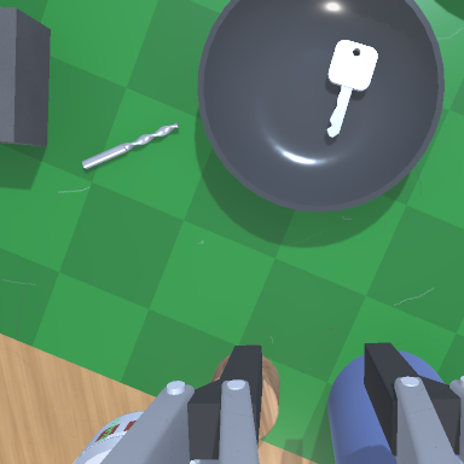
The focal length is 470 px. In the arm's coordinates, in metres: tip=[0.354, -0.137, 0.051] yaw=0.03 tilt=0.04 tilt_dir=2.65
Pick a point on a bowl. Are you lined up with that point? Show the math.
Bowl: at (295, 98)
Where the gripper would land: (305, 287)
Error right in the picture ≈ -0.004 m
Error up in the picture ≈ 0.104 m
Picture right, in the arm's axes = (cos(yaw), sin(yaw)) = (cos(0.03), sin(0.03)) = (1.000, 0.030)
Picture up, in the arm's axes = (-sin(yaw), cos(yaw)) = (-0.030, 1.000)
Move = error right · picture right + error up · picture up = -0.004 · (1.000, 0.030) + 0.104 · (-0.030, 1.000) = (-0.007, 0.104) m
Goal = tip + move = (0.354, -0.137) + (-0.007, 0.104) = (0.347, -0.033) m
Distance to move = √((-0.007)² + 0.104²) = 0.104 m
Lined up (within 0.02 m)? 0.104 ≥ 0.02, so no
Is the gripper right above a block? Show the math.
Block: at (9, 76)
Where the gripper would land: (305, 287)
Error right in the picture ≈ -0.142 m
Error up in the picture ≈ 0.113 m
Picture right, in the arm's axes = (cos(yaw), sin(yaw)) = (cos(0.03), sin(0.03)) = (1.000, 0.030)
Picture up, in the arm's axes = (-sin(yaw), cos(yaw)) = (-0.030, 1.000)
Move = error right · picture right + error up · picture up = -0.142 · (1.000, 0.030) + 0.113 · (-0.030, 1.000) = (-0.145, 0.109) m
Goal = tip + move = (0.354, -0.137) + (-0.145, 0.109) = (0.209, -0.028) m
Distance to move = √((-0.145)² + 0.109²) = 0.181 m
Lined up (within 0.02 m)? 0.181 ≥ 0.02, so no
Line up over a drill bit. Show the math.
Drill bit: at (126, 146)
Where the gripper would land: (305, 287)
Error right in the picture ≈ -0.097 m
Error up in the picture ≈ 0.081 m
Picture right, in the arm's axes = (cos(yaw), sin(yaw)) = (cos(0.03), sin(0.03)) = (1.000, 0.030)
Picture up, in the arm's axes = (-sin(yaw), cos(yaw)) = (-0.030, 1.000)
Move = error right · picture right + error up · picture up = -0.097 · (1.000, 0.030) + 0.081 · (-0.030, 1.000) = (-0.099, 0.078) m
Goal = tip + move = (0.354, -0.137) + (-0.099, 0.078) = (0.255, -0.059) m
Distance to move = √((-0.099)² + 0.078²) = 0.126 m
Lined up already (within 0.02 m)? 0.126 ≥ 0.02, so no
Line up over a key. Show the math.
Key: at (349, 76)
Where the gripper would land: (305, 287)
Error right in the picture ≈ 0.024 m
Error up in the picture ≈ 0.113 m
Picture right, in the arm's axes = (cos(yaw), sin(yaw)) = (cos(0.03), sin(0.03)) = (1.000, 0.030)
Picture up, in the arm's axes = (-sin(yaw), cos(yaw)) = (-0.030, 1.000)
Move = error right · picture right + error up · picture up = 0.024 · (1.000, 0.030) + 0.113 · (-0.030, 1.000) = (0.021, 0.114) m
Goal = tip + move = (0.354, -0.137) + (0.021, 0.114) = (0.375, -0.023) m
Distance to move = √(0.021² + 0.114²) = 0.116 m
Lined up already (within 0.02 m)? 0.116 ≥ 0.02, so no
